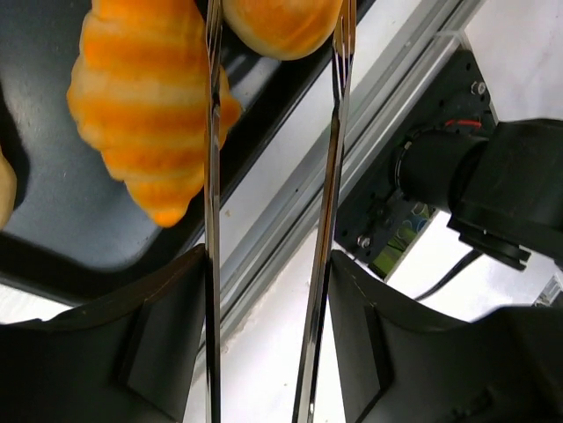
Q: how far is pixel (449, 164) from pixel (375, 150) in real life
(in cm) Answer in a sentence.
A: Between pixel (375, 150) and pixel (449, 164), the distance is 6.1 cm.
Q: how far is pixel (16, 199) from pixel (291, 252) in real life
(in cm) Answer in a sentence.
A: Between pixel (291, 252) and pixel (16, 199), the distance is 18.7 cm.
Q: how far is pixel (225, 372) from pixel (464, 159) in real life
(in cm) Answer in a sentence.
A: Between pixel (464, 159) and pixel (225, 372), the distance is 25.4 cm.
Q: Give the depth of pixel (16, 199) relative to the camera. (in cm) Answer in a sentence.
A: From where the picture was taken, pixel (16, 199) is about 18.3 cm away.
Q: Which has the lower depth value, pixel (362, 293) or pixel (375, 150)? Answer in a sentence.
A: Of pixel (375, 150) and pixel (362, 293), the one nearer the lens is pixel (362, 293).
